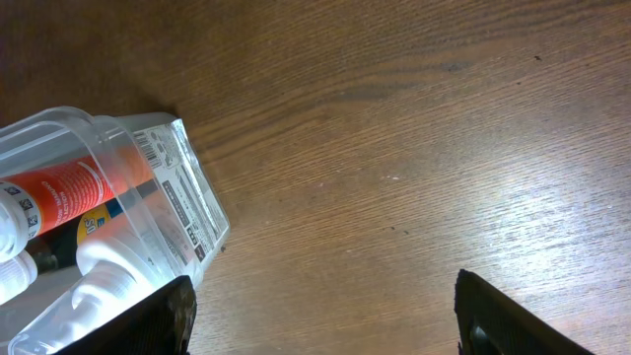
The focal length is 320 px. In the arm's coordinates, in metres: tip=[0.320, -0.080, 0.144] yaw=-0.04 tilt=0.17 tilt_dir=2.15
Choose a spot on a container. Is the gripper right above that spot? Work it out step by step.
Container: pixel (156, 245)
Spot straight below the gripper: (334, 164)
Offset right in the picture ~ -0.092 m
Offset up in the picture ~ -0.024 m
Picture right, in the arm's axes = (cos(yaw), sin(yaw)) = (cos(-0.04), sin(-0.04)) = (0.999, -0.040)
Picture up, in the arm's axes = (-sin(yaw), cos(yaw)) = (0.040, 0.999)
Move = offset right * picture right + offset up * picture up = -0.092 * (0.999, -0.040) + (-0.024) * (0.040, 0.999) = (-0.093, -0.020) m
Goal = tip + move = (0.320, -0.080) + (-0.093, -0.020) = (0.227, -0.100) m
Length of the move = sqrt((-0.093)**2 + (-0.020)**2) = 0.095 m
Lined up (within 0.02 m)? 0.095 >= 0.02, so no
